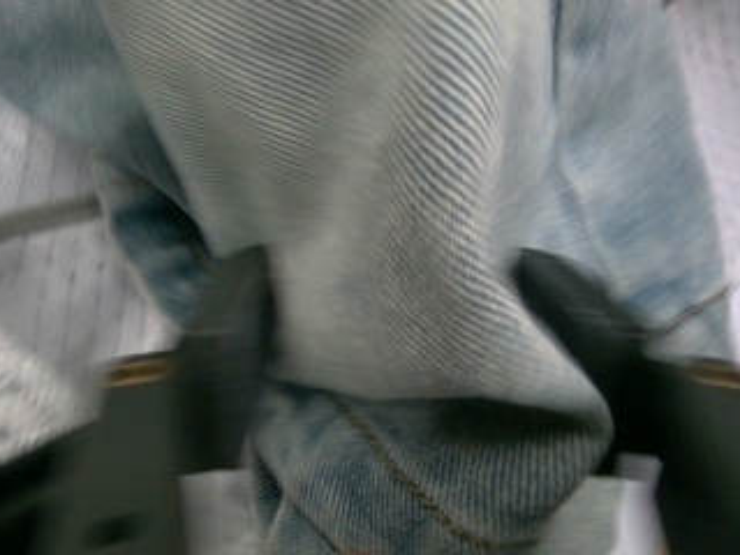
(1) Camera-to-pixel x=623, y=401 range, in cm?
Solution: I'd estimate 8.0 centimetres.
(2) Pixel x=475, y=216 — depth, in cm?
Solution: 7.5 centimetres from the camera.
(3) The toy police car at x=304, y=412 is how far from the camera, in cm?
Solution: No toy police car in view, so I can't say.
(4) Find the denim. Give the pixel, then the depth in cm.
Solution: x=396, y=336, 8.2 centimetres
